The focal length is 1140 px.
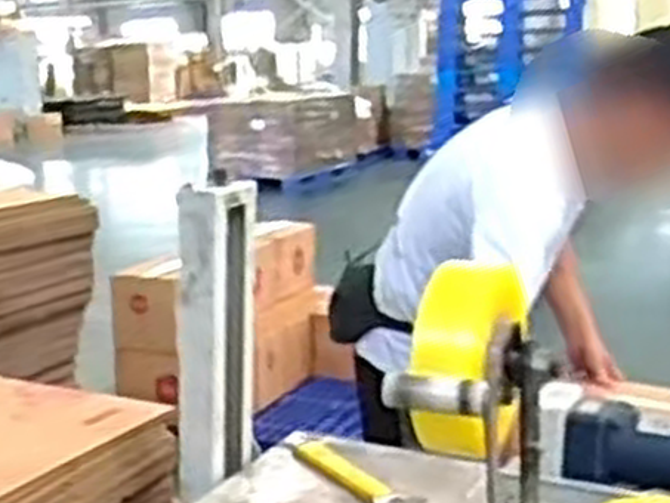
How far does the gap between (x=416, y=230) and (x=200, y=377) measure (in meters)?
0.910

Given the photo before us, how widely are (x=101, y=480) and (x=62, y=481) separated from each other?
7.7 centimetres

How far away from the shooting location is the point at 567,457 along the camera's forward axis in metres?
1.432

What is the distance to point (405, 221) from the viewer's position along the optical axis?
2236 mm

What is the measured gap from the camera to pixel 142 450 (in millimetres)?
1499

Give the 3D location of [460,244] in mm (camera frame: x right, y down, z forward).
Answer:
(202, -7, 2061)

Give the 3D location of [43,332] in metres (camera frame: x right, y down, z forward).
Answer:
(-0.579, 0.162, 2.227)

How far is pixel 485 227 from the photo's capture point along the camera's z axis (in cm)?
202.3

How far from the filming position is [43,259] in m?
2.209

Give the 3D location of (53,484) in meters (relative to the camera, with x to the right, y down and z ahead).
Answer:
(-0.328, 0.277, 1.304)

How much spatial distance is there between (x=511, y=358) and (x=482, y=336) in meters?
0.035

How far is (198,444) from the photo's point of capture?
136.6cm

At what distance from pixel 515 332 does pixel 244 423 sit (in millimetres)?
482

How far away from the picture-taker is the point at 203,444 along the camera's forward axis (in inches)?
53.81

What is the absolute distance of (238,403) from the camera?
1.399 metres

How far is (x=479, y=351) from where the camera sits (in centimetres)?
101.5
